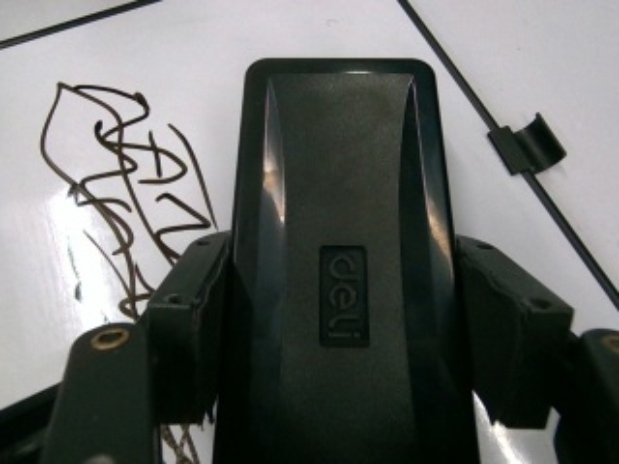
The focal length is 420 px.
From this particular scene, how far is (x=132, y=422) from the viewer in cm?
4.5

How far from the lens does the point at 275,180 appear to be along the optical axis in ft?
0.277

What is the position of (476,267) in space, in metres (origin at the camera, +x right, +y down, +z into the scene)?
(0.030, 0.006, 0.076)

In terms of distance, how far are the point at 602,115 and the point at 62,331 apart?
0.186m

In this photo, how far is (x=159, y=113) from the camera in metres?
0.136

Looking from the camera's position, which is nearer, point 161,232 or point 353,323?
point 353,323

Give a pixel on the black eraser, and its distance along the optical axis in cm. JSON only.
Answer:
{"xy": [341, 290], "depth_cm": 7.7}

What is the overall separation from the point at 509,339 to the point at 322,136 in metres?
0.051

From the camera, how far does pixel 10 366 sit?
107mm

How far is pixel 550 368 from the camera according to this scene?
0.062m

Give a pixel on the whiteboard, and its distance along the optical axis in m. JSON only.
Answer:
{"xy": [2, 319], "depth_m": 0.111}

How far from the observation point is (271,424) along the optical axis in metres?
0.070

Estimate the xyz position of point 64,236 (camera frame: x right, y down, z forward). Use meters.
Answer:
(-0.071, 0.001, 0.120)

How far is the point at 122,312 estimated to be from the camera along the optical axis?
113 mm

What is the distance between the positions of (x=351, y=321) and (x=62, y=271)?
88 millimetres

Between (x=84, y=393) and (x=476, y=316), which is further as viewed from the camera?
(x=476, y=316)

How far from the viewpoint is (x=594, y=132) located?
0.479ft

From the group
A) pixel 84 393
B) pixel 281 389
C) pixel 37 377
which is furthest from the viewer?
pixel 37 377
